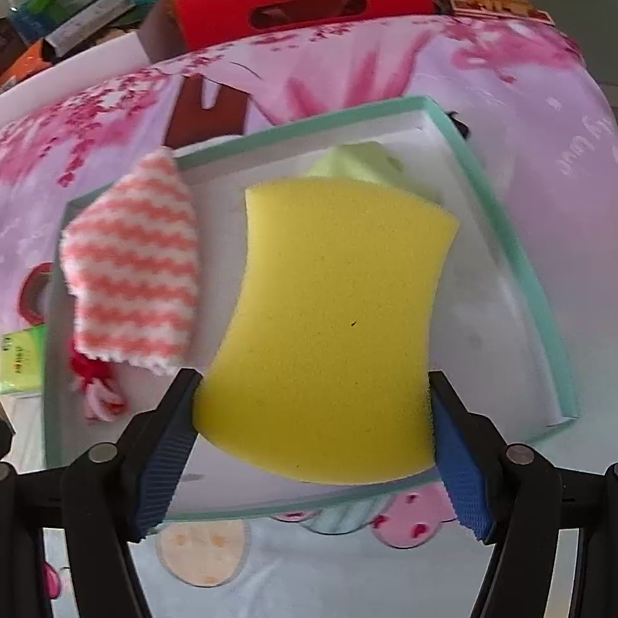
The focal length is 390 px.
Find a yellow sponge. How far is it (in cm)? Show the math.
Position in the image: (332, 326)
Edges: (229, 320), (428, 341)
Span in pixels = √((428 − 229)² + (341 − 320)²) = 200 px
Real span ≈ 6.0 cm
Distance from the camera = focal length × real span / span in pixels = 390 × 6.0 / 200 = 11.7 cm
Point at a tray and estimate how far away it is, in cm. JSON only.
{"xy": [511, 237], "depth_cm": 19.5}
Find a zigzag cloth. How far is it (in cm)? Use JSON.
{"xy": [135, 262], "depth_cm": 22.0}
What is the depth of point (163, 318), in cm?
21.7
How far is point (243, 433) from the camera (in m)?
0.102
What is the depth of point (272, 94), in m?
0.320
